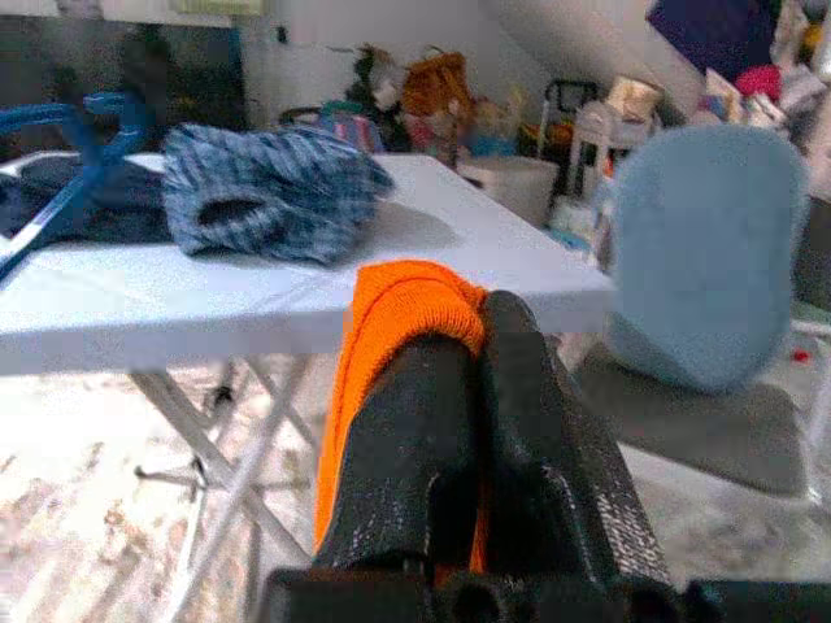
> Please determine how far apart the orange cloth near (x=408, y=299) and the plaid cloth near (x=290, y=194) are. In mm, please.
475
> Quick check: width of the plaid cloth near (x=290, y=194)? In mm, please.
215
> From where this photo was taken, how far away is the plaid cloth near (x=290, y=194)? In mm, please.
524
